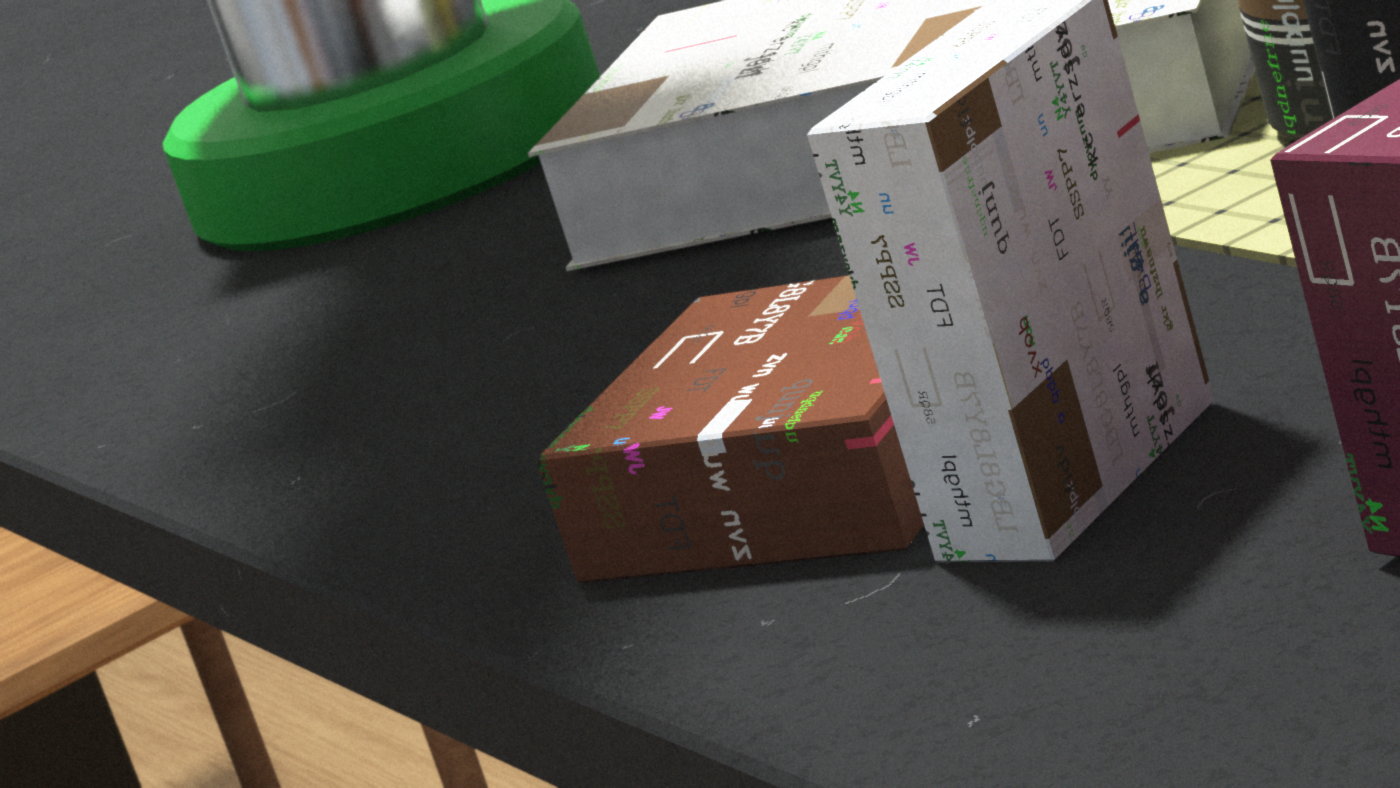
[request] Check whether the distance from the camera to the box located at (736,444) exceeds 40 centimeters. Return a boolean.
[reply] True
[request] Work out which of pixel (1114,676) and pixel (793,344) is closer to the camera. Reply in plain English.
[reply] That's pixel (1114,676).
[request] Work out how far pixel (875,626) is from the box located at (736,444). Reply in plain English.
[reply] approx 5.2 centimeters
